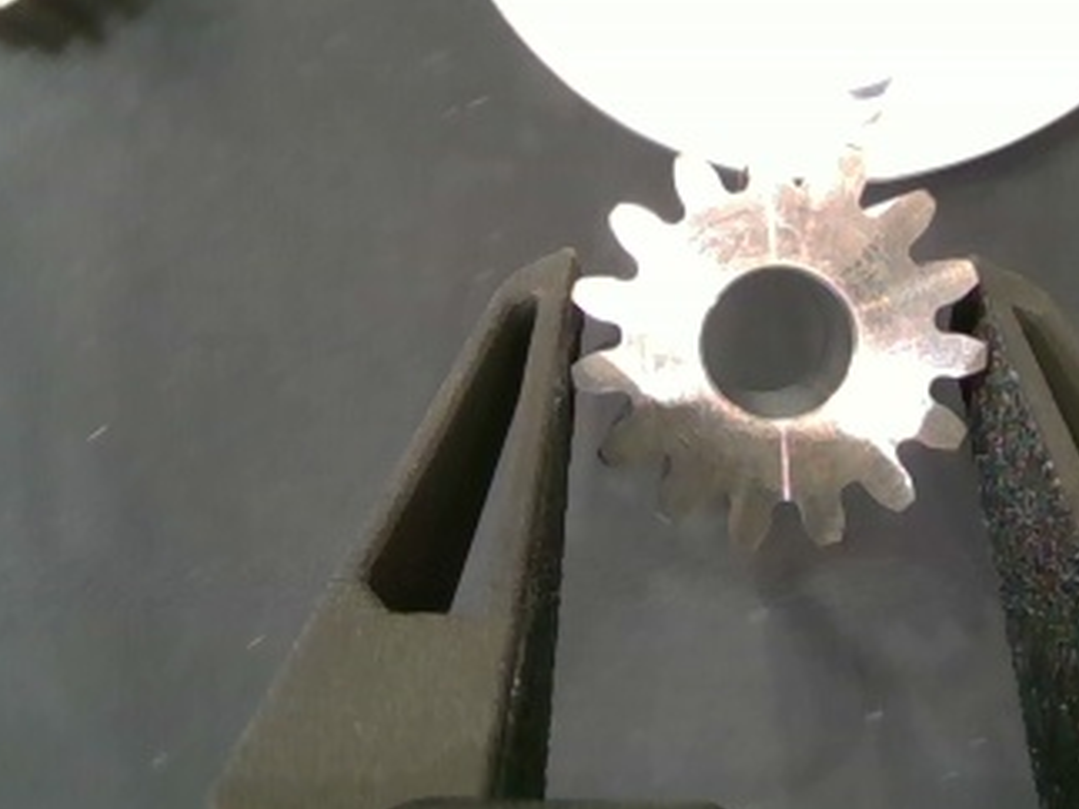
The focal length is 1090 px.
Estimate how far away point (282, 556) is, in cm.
19.3
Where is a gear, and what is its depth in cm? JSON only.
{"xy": [766, 442], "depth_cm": 10.7}
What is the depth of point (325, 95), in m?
0.194
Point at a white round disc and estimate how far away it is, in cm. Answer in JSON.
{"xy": [716, 8], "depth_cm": 18.7}
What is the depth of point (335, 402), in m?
0.194
